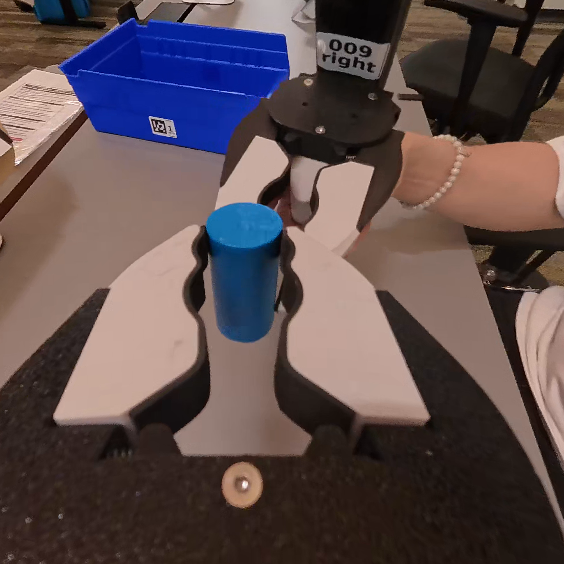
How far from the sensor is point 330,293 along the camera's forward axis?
9.4 cm

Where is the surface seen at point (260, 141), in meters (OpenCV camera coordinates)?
(-0.013, -0.083, 0.187)

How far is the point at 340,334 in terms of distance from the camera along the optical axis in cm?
8.2

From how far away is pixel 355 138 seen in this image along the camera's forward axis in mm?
184

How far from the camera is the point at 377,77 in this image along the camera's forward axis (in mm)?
196

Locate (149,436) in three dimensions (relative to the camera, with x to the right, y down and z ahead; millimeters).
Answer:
(-24, 27, 58)

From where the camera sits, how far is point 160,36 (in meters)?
0.535

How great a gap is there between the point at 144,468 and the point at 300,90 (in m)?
0.211

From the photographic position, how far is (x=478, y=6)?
82.4 cm

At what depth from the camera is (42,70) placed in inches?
23.42

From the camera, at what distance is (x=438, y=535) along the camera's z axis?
4.9cm

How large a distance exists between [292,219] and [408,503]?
0.199 m

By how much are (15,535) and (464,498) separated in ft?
0.212

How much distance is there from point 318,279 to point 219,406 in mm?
229

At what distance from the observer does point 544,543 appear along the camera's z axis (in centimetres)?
5.4

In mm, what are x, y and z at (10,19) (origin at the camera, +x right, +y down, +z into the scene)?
(-2423, -2351, 2517)
